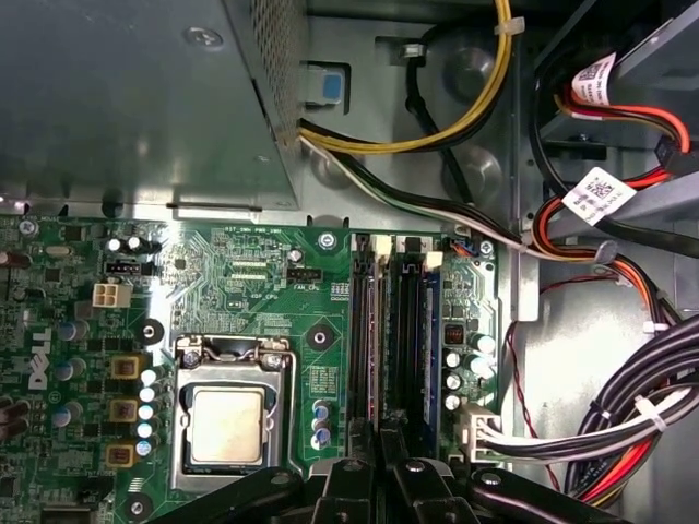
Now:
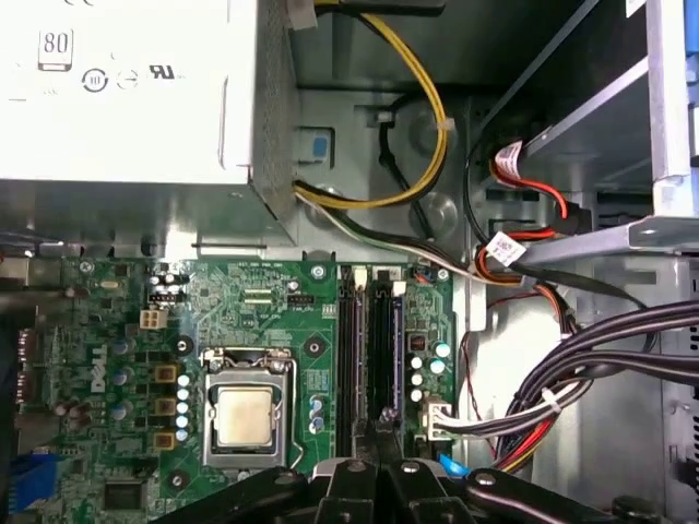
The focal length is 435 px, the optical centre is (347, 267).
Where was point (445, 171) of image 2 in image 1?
[487, 122]
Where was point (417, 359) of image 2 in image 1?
[454, 355]
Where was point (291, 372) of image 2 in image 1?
[289, 369]
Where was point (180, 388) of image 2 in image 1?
[144, 386]
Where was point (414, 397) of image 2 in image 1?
[449, 405]
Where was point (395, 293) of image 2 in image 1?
[429, 266]
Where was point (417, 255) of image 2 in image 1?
[454, 223]
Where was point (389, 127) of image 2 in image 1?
[419, 65]
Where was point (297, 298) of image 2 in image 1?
[300, 273]
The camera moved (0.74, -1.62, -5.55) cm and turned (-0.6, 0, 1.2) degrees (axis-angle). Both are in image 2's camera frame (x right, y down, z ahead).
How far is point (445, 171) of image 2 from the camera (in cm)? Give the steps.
Same point in image 1: (487, 122)
Lens distortion: small
Corrected for the turn = (487, 122) rotated by (0.6, 0, -1.2) degrees = (484, 114)
Shift in y = 114 - 171 = -57 px
Pixels from centre = 114 - 267 = -153 px
Depth = (focal length * move down - pixels from centre * move ahead) / shift = (435 * (-1.62) - (-153) * (-5.55)) / (-57) = (-704.7 - 849.15) / (-57) = -1553.85 / (-57) = 27.3 cm
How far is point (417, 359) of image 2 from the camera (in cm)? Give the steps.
Same point in image 1: (454, 355)
Lens distortion: small
Corrected for the turn = (454, 355) rotated by (0.6, 0, -1.2) degrees = (456, 348)
Shift in x = 456 - 417 = 39 px
Pixels from centre = 456 - 347 = 109 px
Depth = (focal length * move right - pixels from centre * move ahead) / shift = (435 * 0.74 - 109 * (-5.55)) / 39 = (321.9 - (-604.95)) / 39 = 926.85 / 39 = 23.8 cm
